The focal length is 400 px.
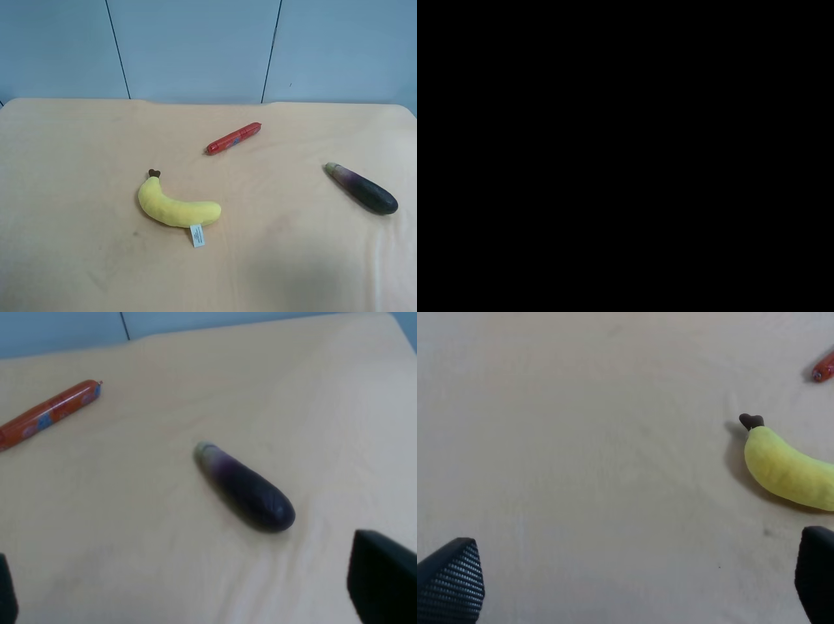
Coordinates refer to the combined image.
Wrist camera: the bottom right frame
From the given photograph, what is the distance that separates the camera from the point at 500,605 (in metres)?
0.347

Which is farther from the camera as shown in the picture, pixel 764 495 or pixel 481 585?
pixel 764 495

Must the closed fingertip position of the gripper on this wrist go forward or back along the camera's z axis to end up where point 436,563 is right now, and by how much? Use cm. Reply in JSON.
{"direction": "back", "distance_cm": 2.0}

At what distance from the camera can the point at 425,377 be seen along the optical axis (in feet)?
1.640

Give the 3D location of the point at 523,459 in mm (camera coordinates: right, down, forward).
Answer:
(-114, -10, 436)

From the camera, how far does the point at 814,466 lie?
39.1cm

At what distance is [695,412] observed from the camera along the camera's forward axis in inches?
19.27

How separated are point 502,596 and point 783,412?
1.254 ft

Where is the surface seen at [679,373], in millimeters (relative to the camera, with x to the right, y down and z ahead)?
(69, -127, 528)

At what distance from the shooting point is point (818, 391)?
0.520 meters

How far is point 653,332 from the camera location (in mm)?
575

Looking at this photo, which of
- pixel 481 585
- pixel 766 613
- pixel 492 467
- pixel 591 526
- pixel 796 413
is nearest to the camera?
pixel 481 585

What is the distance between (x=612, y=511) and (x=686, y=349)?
0.908ft

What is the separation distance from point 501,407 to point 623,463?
165 millimetres

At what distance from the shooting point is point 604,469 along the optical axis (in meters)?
0.434

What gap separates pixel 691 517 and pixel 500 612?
19.9cm

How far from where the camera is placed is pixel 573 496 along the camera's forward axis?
1.353 feet

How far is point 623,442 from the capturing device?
1.501 ft

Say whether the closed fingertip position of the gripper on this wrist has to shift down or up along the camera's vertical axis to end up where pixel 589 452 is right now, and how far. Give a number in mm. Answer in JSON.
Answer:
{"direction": "up", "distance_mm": 47}

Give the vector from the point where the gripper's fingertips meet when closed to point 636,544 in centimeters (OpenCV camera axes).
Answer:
(0.6, 4.6, 26.6)

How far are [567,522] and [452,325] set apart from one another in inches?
14.02

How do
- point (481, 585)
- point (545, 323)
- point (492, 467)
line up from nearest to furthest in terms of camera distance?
point (481, 585)
point (492, 467)
point (545, 323)

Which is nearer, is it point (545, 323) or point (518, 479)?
point (518, 479)

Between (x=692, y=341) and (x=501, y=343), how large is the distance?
26.5cm

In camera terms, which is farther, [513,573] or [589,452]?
[589,452]

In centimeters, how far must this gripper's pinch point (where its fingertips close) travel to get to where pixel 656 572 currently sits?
26.0

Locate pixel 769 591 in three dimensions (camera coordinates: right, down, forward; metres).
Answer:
(0.129, 0.112, 0.365)
